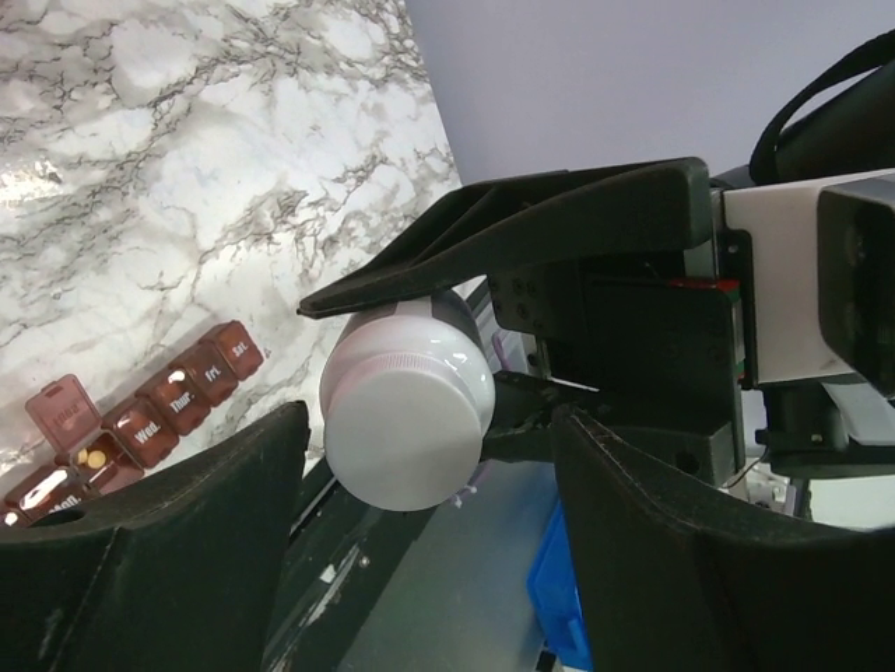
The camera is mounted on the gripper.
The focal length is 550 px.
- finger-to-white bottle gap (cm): 2
